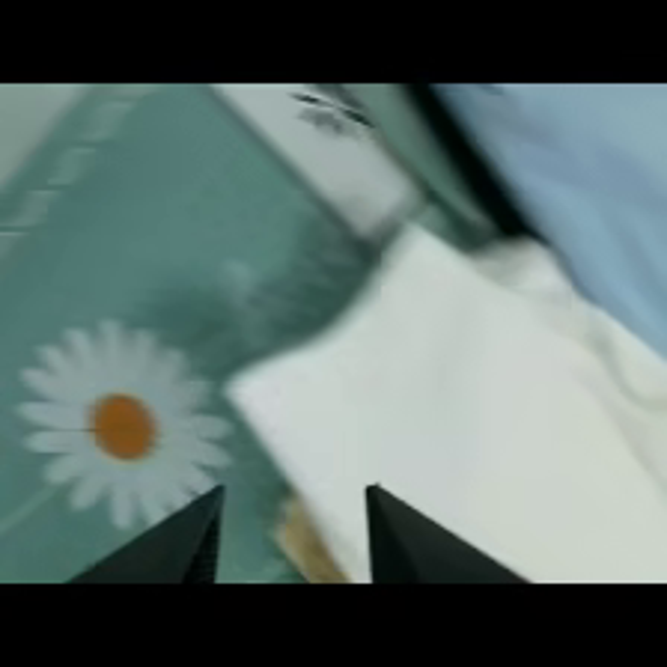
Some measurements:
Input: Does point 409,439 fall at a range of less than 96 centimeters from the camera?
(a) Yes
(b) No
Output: (a)
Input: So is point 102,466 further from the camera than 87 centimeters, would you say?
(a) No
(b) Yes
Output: (a)
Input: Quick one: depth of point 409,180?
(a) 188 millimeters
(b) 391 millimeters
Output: (b)
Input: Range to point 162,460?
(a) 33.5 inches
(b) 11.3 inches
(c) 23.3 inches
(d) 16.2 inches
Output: (d)
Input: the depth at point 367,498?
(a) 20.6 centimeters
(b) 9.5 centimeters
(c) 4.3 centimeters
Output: (a)
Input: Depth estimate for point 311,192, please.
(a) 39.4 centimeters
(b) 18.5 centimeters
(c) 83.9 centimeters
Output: (a)
